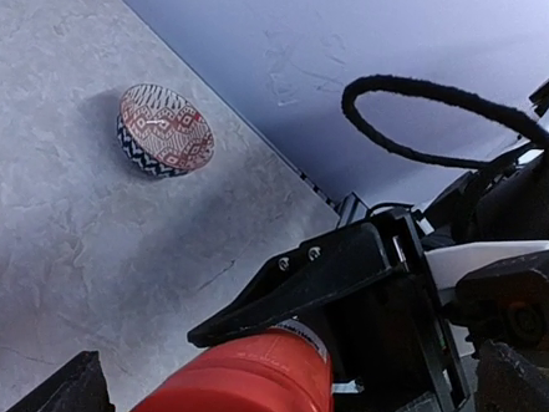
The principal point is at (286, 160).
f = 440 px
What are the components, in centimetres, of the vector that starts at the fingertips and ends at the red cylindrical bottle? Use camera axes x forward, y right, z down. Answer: -1.1, -0.8, -0.1
